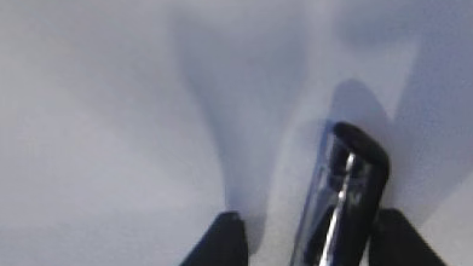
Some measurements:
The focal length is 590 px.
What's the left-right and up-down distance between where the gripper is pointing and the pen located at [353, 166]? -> right 0.009 meters and up 0.019 meters
